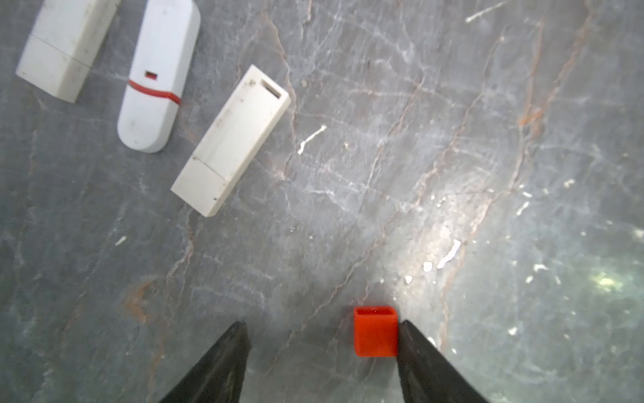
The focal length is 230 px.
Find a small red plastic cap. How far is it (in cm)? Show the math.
Location: (374, 319)
Edges: (354, 331), (397, 331)
Span in pixels = 397 − 354 = 43 px
Real span ≈ 1.7 cm
Depth = focal length × real span / span in pixels = 230 × 1.7 / 43 = 9.1 cm
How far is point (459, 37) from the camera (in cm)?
9.2
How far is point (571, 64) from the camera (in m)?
0.091
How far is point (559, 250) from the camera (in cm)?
9.4
